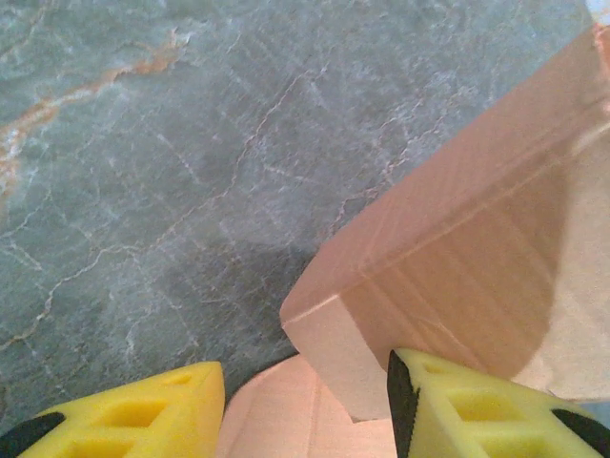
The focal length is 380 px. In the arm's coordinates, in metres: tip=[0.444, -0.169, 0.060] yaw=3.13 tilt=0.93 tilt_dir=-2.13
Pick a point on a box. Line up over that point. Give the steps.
Box: pixel (475, 266)
Going straight down, the gripper lands at: (232, 363)
Error right in the image ≈ 0.013 m
Error up in the image ≈ 0.020 m
Image right, in the arm's axes = (cos(yaw), sin(yaw)) = (cos(3.13), sin(3.13)) = (-1.000, 0.012)
Image up, in the arm's axes = (-sin(yaw), cos(yaw)) = (-0.012, -1.000)
Move = error right · image right + error up · image up = 0.013 · (-1.000, 0.012) + 0.020 · (-0.012, -1.000) = (-0.013, -0.020) m
Target = tip + move = (0.444, -0.169) + (-0.013, -0.020) = (0.431, -0.189) m
Distance to move = √((-0.013)² + (-0.020)²) = 0.024 m
Lined up before moving (within 0.02 m)? 0.024 ≥ 0.02, so no
